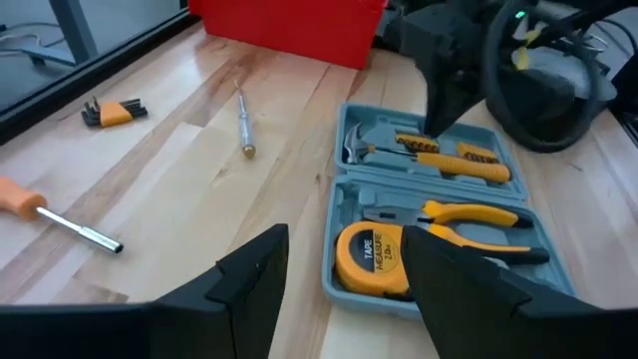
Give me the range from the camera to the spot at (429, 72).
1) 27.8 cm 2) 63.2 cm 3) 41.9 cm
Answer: 1) 27.8 cm
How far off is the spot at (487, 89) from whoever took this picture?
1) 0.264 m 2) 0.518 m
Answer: 1) 0.264 m
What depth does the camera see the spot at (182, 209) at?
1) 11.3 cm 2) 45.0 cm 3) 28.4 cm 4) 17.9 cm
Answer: 3) 28.4 cm
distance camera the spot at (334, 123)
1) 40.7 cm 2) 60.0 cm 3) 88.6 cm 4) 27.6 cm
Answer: 1) 40.7 cm
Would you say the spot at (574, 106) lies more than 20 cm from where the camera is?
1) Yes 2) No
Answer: 1) Yes
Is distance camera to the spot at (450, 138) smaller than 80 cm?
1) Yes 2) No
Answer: 1) Yes
